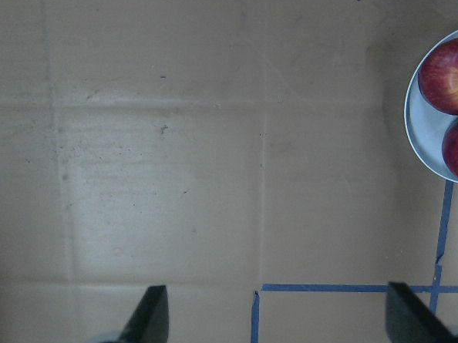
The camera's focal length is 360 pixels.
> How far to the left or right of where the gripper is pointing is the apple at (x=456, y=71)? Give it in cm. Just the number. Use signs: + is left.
-19.2
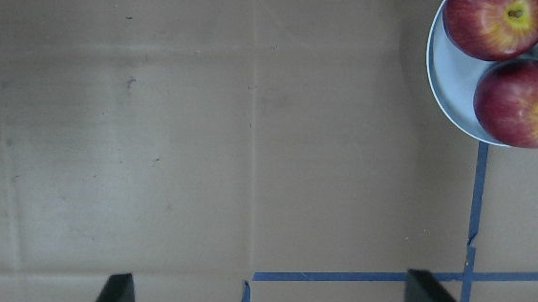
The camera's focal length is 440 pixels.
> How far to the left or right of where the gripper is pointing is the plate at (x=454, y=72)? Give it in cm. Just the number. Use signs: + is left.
-19.7
